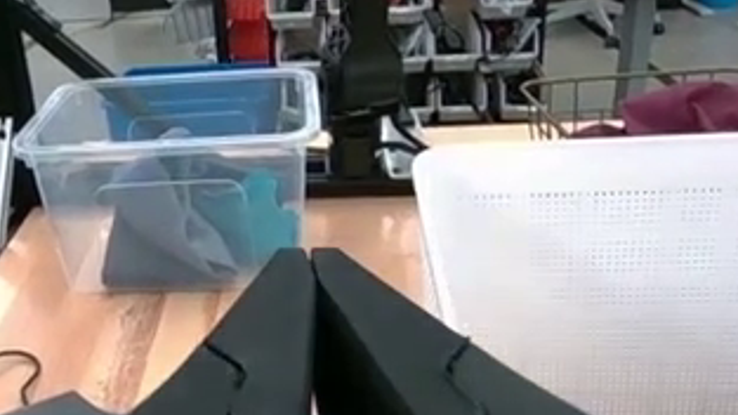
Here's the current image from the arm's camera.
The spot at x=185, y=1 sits 280.6 centimeters from the camera.
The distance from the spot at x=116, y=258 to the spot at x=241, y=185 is 13.5 centimeters.
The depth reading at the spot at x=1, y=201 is 73.5 centimeters.
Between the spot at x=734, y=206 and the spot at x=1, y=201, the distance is 64.4 centimeters.
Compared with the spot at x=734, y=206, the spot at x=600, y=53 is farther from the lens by 353.1 centimeters.
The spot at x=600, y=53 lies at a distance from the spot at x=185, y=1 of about 212.8 centimeters.
